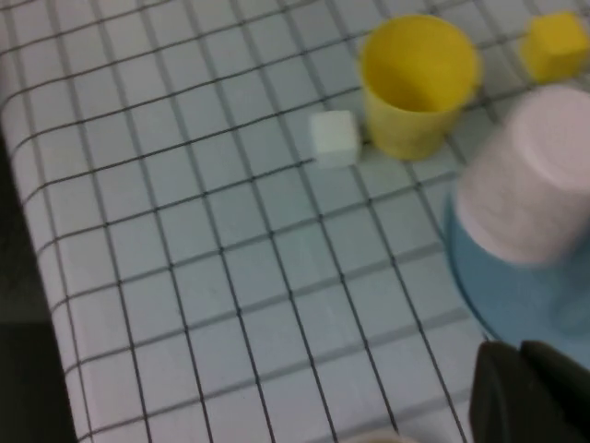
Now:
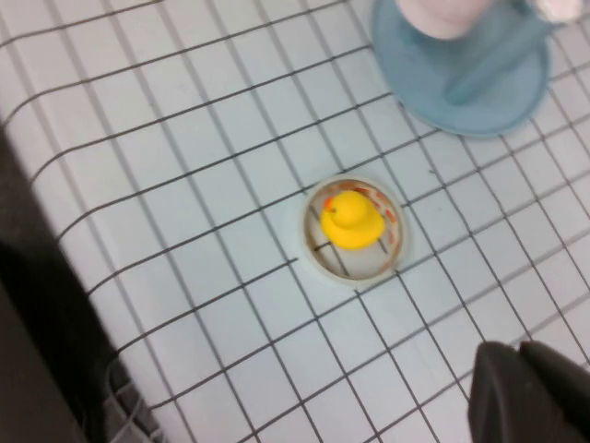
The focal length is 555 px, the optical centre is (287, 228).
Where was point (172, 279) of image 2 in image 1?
out of view
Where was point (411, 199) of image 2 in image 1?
out of view
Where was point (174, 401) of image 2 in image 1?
out of view
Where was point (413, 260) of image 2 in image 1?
out of view
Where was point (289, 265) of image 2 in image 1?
out of view
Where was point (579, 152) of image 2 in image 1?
out of view
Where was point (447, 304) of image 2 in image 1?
out of view
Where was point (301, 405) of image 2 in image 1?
out of view
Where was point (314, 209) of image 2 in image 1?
out of view
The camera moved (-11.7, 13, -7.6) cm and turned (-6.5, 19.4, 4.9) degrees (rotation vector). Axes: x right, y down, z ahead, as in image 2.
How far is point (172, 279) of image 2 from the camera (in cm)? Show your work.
Same point in image 1: out of view, so can't triangulate
Depth by eye ≈ 41.4 cm
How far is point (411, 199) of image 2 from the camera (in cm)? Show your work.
Same point in image 1: out of view, so can't triangulate
Depth by eye ≈ 48.2 cm
